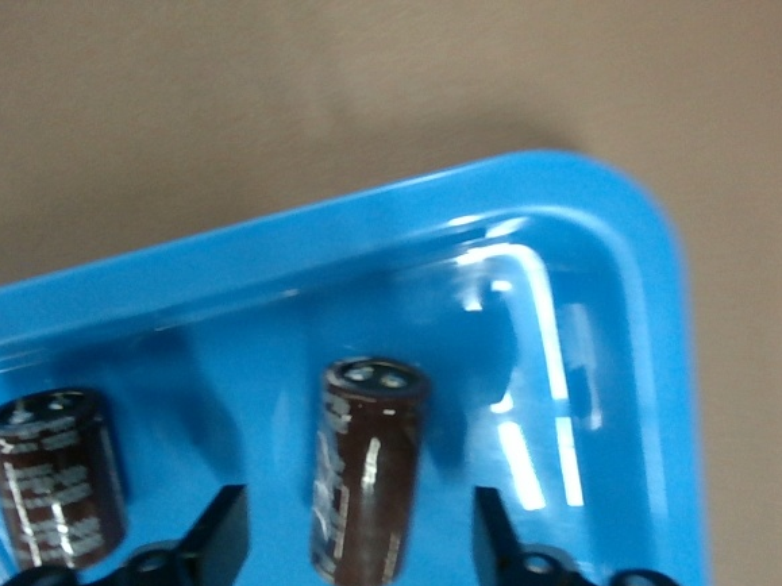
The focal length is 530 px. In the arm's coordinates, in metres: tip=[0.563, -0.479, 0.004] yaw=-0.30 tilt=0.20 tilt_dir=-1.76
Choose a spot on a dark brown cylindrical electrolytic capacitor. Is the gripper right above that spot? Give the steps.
Dark brown cylindrical electrolytic capacitor: at (46, 448)
Where the gripper would land: (359, 527)
Error right in the picture ≈ -0.080 m
Error up in the picture ≈ 0.039 m
Picture right, in the arm's axes = (cos(yaw), sin(yaw)) = (cos(-0.30), sin(-0.30)) = (0.955, -0.296)
Picture up, in the arm's axes = (-sin(yaw), cos(yaw)) = (0.296, 0.955)
Move = error right × picture right + error up × picture up = -0.080 × (0.955, -0.296) + 0.039 × (0.296, 0.955) = (-0.065, 0.061) m
Goal = tip + move = (0.563, -0.479) + (-0.065, 0.061) = (0.498, -0.418) m
Length of the move = √((-0.065)² + 0.061²) = 0.089 m
Lined up (within 0.02 m)? 0.089 ≥ 0.02, so no
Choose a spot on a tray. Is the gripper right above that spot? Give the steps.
Tray: at (517, 276)
Where the gripper would land: (359, 527)
Error right in the picture ≈ 0.048 m
Error up in the picture ≈ 0.078 m
Picture right, in the arm's axes = (cos(yaw), sin(yaw)) = (cos(-0.30), sin(-0.30)) = (0.955, -0.296)
Picture up, in the arm's axes = (-sin(yaw), cos(yaw)) = (0.296, 0.955)
Move = error right × picture right + error up × picture up = 0.048 × (0.955, -0.296) + 0.078 × (0.296, 0.955) = (0.069, 0.060) m
Goal = tip + move = (0.563, -0.479) + (0.069, 0.060) = (0.632, -0.419) m
Length of the move = √(0.069² + 0.060²) = 0.091 m
Lined up (within 0.02 m)? 0.091 ≥ 0.02, so no
